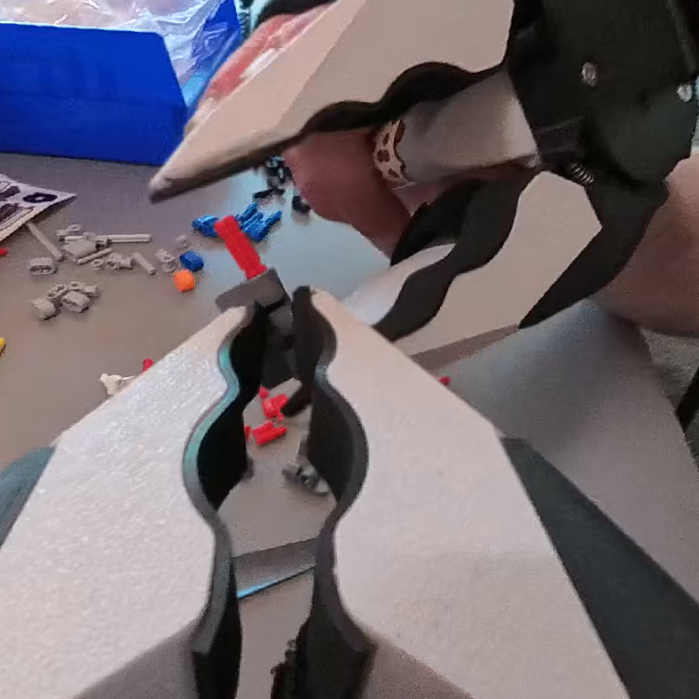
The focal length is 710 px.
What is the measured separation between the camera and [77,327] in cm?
39.0

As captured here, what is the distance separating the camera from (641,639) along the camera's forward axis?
0.071 meters

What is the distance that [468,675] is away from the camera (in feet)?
0.217

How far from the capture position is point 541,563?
3.10 inches

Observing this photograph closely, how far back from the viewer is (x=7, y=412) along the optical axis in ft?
1.101

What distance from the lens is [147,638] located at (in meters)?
0.066

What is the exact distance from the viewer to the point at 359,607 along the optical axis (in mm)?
72

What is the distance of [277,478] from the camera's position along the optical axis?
0.320 metres

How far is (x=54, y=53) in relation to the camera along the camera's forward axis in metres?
0.487
